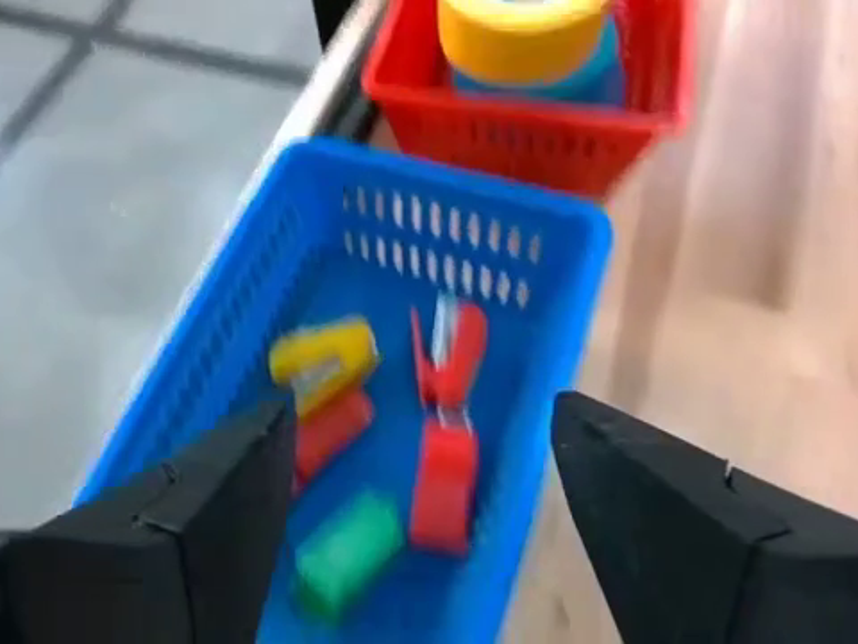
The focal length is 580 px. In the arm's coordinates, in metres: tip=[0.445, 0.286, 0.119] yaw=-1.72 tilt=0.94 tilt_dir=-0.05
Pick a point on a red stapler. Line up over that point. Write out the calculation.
Red stapler: pixel (447, 430)
Where the gripper would land: (445, 528)
Gap right in the picture ≈ 0.003 m
Gap up in the picture ≈ 0.028 m
Picture right, in the arm's axes = (cos(yaw), sin(yaw)) = (cos(-1.72), sin(-1.72)) = (-0.149, -0.989)
Picture up, in the arm's axes = (-sin(yaw), cos(yaw)) = (0.989, -0.149)
Move = gap right * picture right + gap up * picture up = 0.003 * (-0.149, -0.989) + 0.028 * (0.989, -0.149) = (0.027, -0.007) m
Target = tip + move = (0.445, 0.286) + (0.027, -0.007) = (0.472, 0.279) m
Length of the move = sqrt(0.027^2 + (-0.007)^2) = 0.028 m
Already lined up (within 0.02 m)? 0.028 >= 0.02, so no
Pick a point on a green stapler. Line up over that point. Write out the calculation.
Green stapler: pixel (349, 550)
Where the gripper would land: (445, 528)
Gap right in the picture ≈ -0.029 m
Gap up in the picture ≈ -0.005 m
Picture right, in the arm's axes = (cos(yaw), sin(yaw)) = (cos(-1.72), sin(-1.72)) = (-0.149, -0.989)
Picture up, in the arm's axes = (-sin(yaw), cos(yaw)) = (0.989, -0.149)
Move = gap right * picture right + gap up * picture up = -0.029 * (-0.149, -0.989) + (-0.005) * (0.989, -0.149) = (-0.001, 0.029) m
Target = tip + move = (0.445, 0.286) + (-0.001, 0.029) = (0.444, 0.315) m
Length of the move = sqrt((-0.001)^2 + 0.029^2) = 0.029 m
Already lined up (within 0.02 m)? 0.029 >= 0.02, so no
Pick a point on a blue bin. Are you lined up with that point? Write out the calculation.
Blue bin: pixel (551, 213)
Where the gripper would land: (445, 528)
Gap right in the picture ≈ 0.039 m
Gap up in the picture ≈ 0.080 m
Picture right, in the arm's axes = (cos(yaw), sin(yaw)) = (cos(-1.72), sin(-1.72)) = (-0.149, -0.989)
Picture up, in the arm's axes = (-sin(yaw), cos(yaw)) = (0.989, -0.149)
Move = gap right * picture right + gap up * picture up = 0.039 * (-0.149, -0.989) + 0.080 * (0.989, -0.149) = (0.073, -0.050) m
Target = tip + move = (0.445, 0.286) + (0.073, -0.050) = (0.518, 0.236) m
Length of the move = sqrt(0.073^2 + (-0.050)^2) = 0.088 m
Lined up (within 0.02 m)? 0.088 >= 0.02, so no
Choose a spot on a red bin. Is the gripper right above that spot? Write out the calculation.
Red bin: pixel (517, 133)
Where the gripper would land: (445, 528)
Gap right in the picture ≈ 0.036 m
Gap up in the picture ≈ 0.127 m
Picture right, in the arm's axes = (cos(yaw), sin(yaw)) = (cos(-1.72), sin(-1.72)) = (-0.149, -0.989)
Picture up, in the arm's axes = (-sin(yaw), cos(yaw)) = (0.989, -0.149)
Move = gap right * picture right + gap up * picture up = 0.036 * (-0.149, -0.989) + 0.127 * (0.989, -0.149) = (0.120, -0.055) m
Target = tip + move = (0.445, 0.286) + (0.120, -0.055) = (0.565, 0.231) m
Length of the move = sqrt(0.120^2 + (-0.055)^2) = 0.132 m
Lined up (within 0.02 m)? 0.132 >= 0.02, so no
